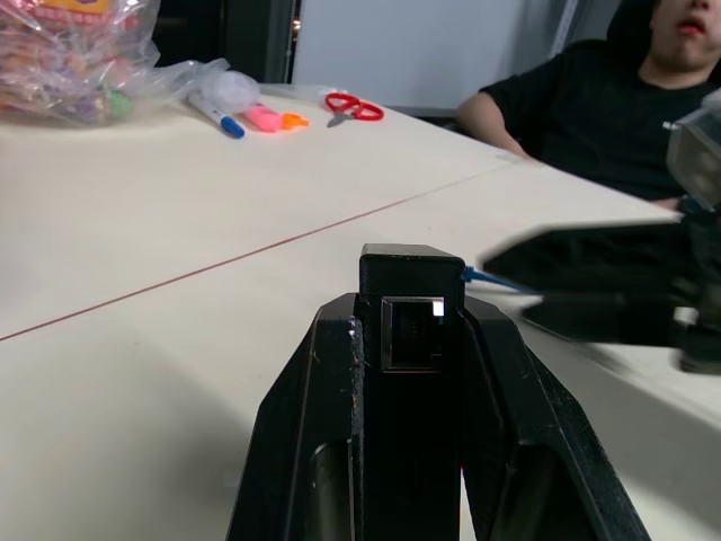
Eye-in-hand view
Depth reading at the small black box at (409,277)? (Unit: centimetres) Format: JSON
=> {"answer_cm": 8.5}
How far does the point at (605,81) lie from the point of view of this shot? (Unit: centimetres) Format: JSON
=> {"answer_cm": 87.1}
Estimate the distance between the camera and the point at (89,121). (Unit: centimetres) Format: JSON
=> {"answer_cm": 34.0}
